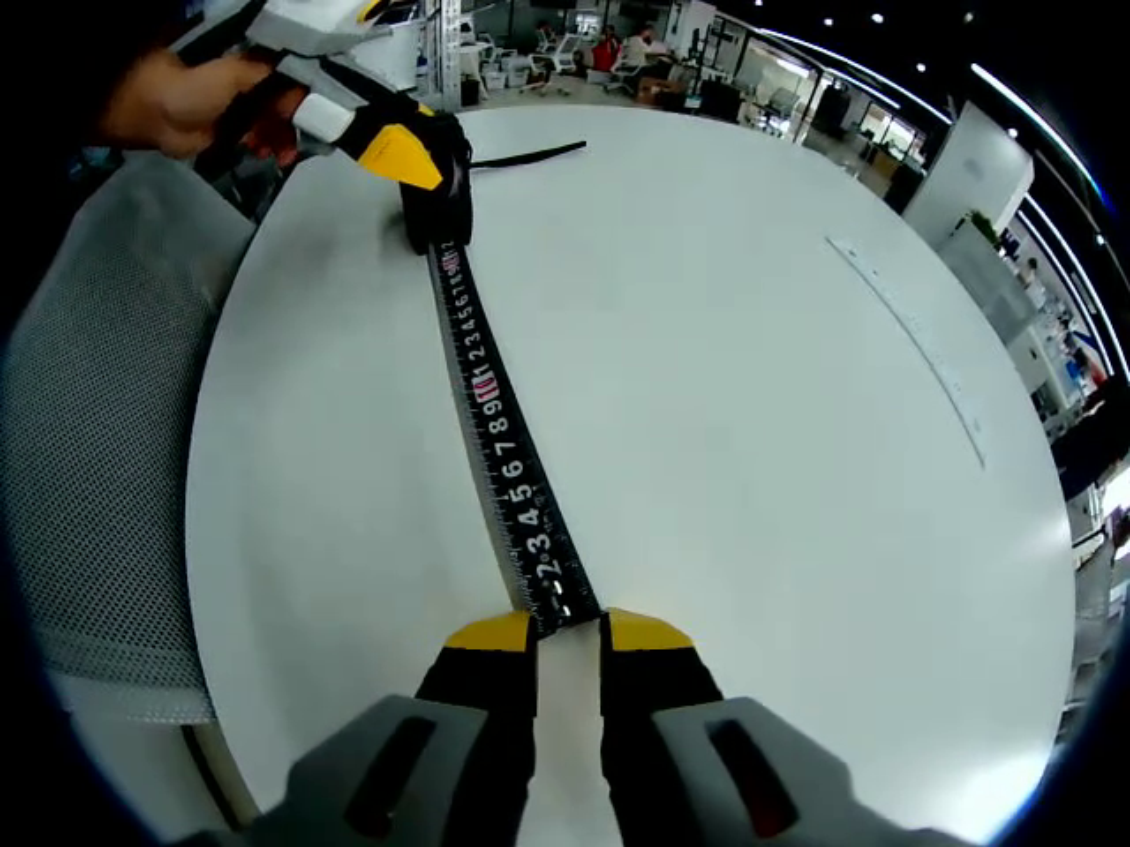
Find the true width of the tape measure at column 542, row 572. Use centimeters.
2.7 cm.
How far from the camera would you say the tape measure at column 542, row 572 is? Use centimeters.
12.3 cm.
